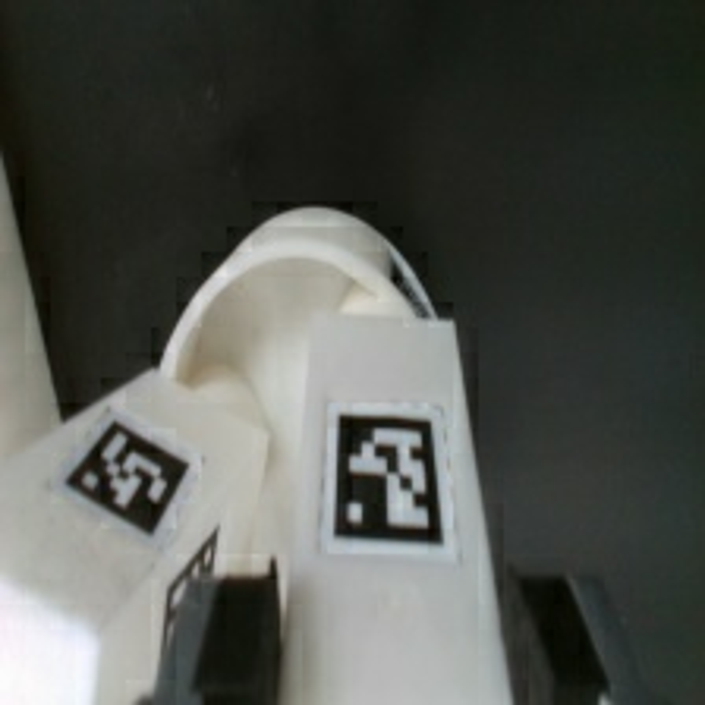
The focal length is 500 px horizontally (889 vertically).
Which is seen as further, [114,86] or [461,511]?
[114,86]

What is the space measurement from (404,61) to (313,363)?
0.254ft

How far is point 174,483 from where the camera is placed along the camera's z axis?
0.11m

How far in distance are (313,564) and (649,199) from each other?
0.14m

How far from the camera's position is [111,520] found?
0.10 m

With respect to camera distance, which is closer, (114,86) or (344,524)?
(344,524)

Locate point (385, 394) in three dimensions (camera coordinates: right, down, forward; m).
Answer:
(0.006, 0.005, 0.098)

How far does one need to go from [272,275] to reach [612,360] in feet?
0.37

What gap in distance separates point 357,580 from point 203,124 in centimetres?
11.2

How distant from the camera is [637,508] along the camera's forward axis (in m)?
0.18

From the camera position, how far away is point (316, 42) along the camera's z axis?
0.15 metres

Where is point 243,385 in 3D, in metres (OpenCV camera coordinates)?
(-0.036, 0.007, 0.156)

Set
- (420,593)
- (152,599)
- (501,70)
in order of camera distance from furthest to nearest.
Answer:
(501,70) > (152,599) > (420,593)

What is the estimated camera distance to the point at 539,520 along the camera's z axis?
0.582 feet

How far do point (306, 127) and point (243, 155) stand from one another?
21mm

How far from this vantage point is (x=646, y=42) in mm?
151

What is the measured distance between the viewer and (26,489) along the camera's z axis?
9.7cm

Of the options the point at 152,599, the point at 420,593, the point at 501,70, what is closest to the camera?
the point at 420,593

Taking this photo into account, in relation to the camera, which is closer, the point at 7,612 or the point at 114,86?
the point at 7,612

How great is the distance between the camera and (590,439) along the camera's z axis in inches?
6.77

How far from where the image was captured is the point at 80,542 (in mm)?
94

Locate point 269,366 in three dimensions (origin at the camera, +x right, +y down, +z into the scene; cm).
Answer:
(-2.8, 0.4, 15.6)

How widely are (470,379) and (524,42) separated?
0.06 m
